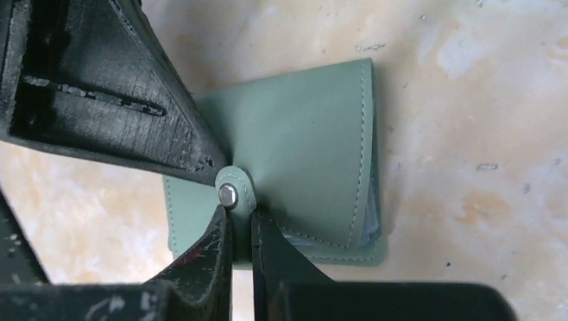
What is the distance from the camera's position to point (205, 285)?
74 millimetres

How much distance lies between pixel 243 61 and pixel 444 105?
90 mm

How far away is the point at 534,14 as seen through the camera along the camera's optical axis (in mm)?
129

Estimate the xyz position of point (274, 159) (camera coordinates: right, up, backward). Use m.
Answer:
(-0.004, 0.000, -0.143)

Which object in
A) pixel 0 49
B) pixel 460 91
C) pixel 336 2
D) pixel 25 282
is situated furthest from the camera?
pixel 25 282

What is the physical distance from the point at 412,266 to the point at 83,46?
0.475 feet

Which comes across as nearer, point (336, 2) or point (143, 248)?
point (336, 2)

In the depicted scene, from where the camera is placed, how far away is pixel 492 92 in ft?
0.436

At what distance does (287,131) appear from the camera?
143 millimetres

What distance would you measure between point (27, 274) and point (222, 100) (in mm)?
201

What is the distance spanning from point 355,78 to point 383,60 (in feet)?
0.063

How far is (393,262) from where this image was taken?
0.144 metres

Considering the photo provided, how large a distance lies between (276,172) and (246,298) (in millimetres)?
47

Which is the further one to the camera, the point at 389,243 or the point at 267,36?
the point at 267,36

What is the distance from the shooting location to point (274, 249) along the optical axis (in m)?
0.098

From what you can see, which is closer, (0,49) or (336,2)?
(0,49)

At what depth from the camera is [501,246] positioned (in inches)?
5.10

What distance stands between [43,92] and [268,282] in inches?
4.31

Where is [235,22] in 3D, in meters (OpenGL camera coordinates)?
(-0.024, 0.067, -0.180)

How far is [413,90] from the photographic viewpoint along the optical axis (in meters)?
0.144

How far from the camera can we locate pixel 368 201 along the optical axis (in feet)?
0.457

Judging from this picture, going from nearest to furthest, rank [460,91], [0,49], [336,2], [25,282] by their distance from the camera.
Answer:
[0,49]
[460,91]
[336,2]
[25,282]

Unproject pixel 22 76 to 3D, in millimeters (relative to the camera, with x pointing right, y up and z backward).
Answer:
(-88, 28, -119)
